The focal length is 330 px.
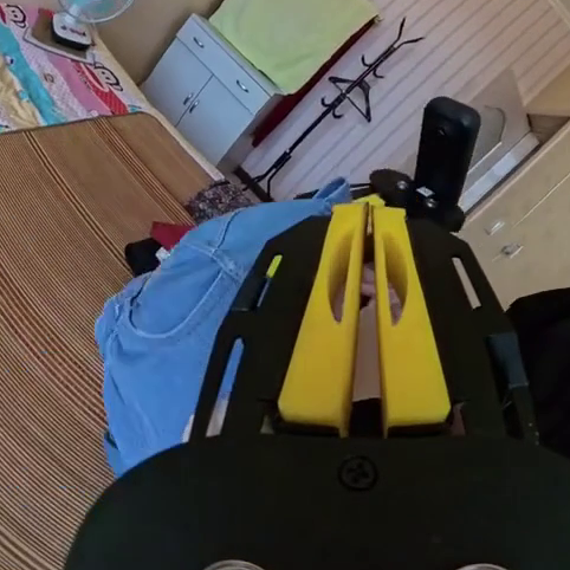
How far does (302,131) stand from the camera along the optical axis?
2.483 m

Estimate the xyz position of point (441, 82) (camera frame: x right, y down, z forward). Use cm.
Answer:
(118.9, -159.1, 210.1)

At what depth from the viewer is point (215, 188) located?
1319mm

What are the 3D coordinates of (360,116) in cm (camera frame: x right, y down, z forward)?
(55.5, -132.1, 236.5)

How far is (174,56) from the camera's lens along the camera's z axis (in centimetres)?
200.2

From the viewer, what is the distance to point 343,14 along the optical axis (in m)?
1.806

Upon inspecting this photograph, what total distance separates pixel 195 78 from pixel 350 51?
3.942 feet

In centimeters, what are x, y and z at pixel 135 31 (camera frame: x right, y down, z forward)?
(-106.1, -148.0, 164.5)

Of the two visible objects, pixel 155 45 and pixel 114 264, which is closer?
pixel 114 264

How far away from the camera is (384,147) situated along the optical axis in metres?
2.459

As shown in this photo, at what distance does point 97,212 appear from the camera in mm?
869

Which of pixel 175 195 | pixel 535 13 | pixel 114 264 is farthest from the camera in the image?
pixel 535 13

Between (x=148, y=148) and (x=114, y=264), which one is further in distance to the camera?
(x=148, y=148)

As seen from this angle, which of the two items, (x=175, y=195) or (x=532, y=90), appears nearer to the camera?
(x=175, y=195)

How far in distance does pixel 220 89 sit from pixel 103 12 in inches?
44.66

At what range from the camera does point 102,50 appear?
1.243 metres

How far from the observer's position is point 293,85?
213.5 centimetres

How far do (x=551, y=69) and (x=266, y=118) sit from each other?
255.1 centimetres

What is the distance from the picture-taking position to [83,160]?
91.1 centimetres

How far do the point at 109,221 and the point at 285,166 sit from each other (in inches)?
78.37

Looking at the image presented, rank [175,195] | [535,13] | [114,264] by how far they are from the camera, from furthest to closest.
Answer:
1. [535,13]
2. [175,195]
3. [114,264]

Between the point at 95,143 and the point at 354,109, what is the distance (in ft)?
6.630

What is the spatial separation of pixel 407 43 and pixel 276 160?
143.8 centimetres
